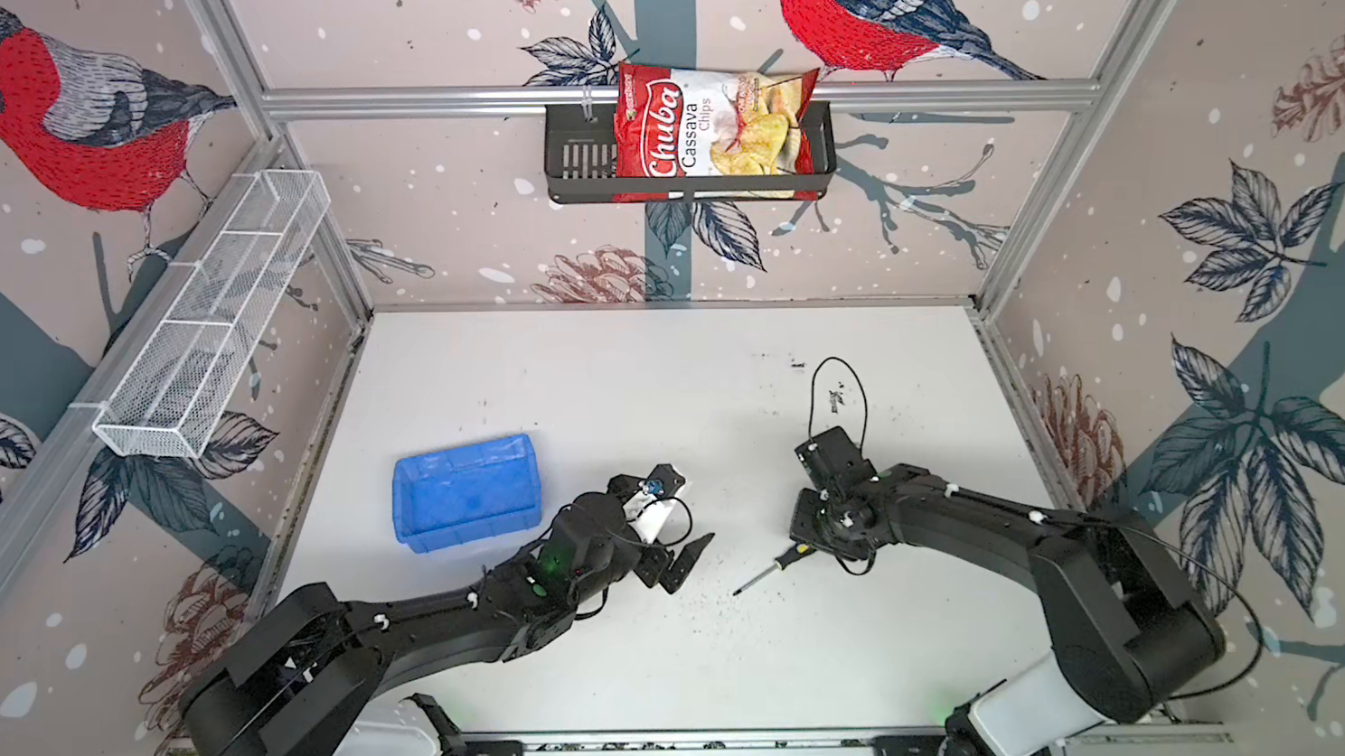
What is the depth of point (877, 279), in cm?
124.4
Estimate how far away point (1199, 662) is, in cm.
45.9
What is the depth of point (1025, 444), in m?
1.05
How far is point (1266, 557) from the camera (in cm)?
71.8
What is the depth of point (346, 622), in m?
0.47
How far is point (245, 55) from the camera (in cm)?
88.5
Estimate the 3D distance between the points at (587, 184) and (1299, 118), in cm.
79.0
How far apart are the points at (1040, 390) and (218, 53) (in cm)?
134.8
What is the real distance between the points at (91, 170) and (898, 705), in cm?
109.3
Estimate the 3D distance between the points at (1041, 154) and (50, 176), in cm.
128.2
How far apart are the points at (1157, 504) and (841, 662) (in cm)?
47.1
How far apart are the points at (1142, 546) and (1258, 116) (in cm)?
53.9
